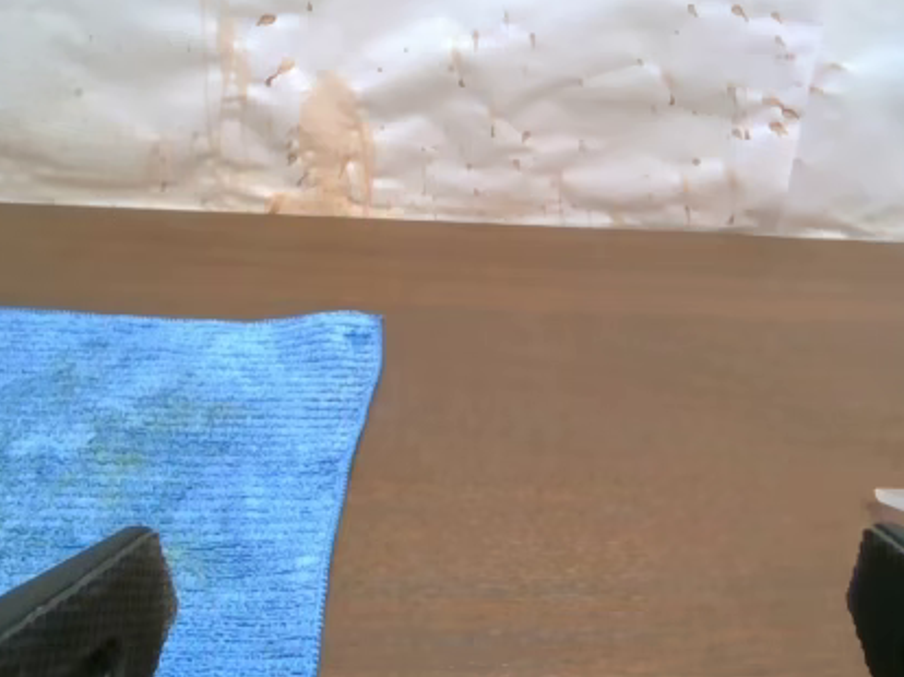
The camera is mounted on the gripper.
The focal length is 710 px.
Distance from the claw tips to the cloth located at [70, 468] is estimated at 31.5cm.
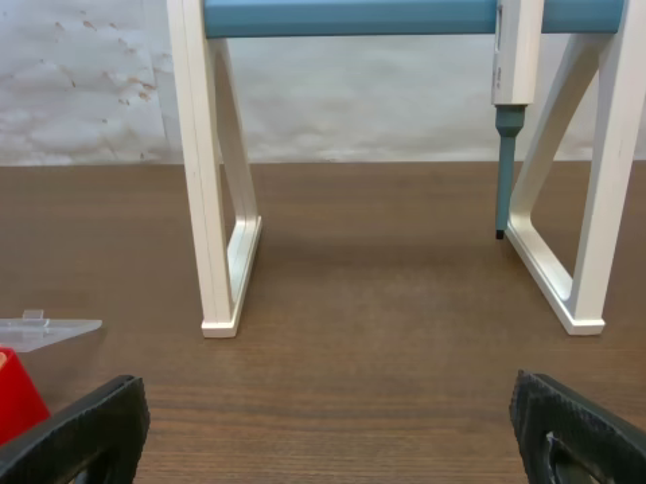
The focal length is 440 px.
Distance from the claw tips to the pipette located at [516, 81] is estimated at 22.9cm.
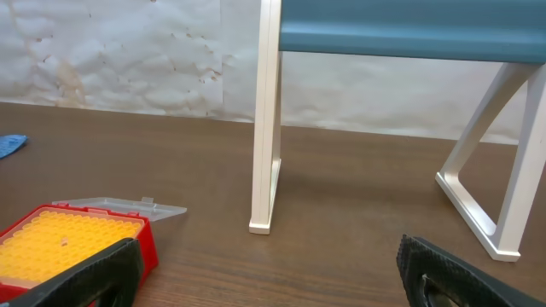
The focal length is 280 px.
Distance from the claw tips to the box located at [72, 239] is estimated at 25.1cm.
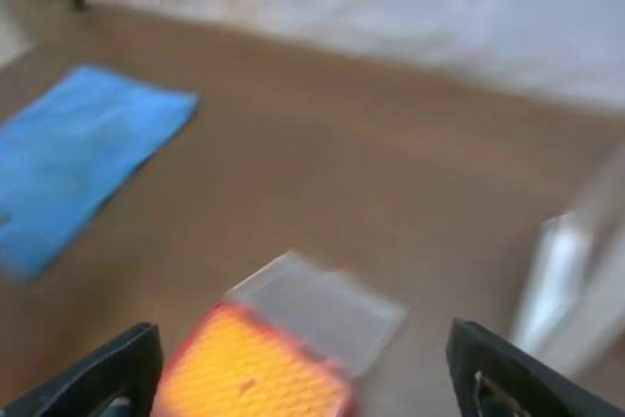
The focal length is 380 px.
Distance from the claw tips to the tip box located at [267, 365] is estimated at 19.1cm.
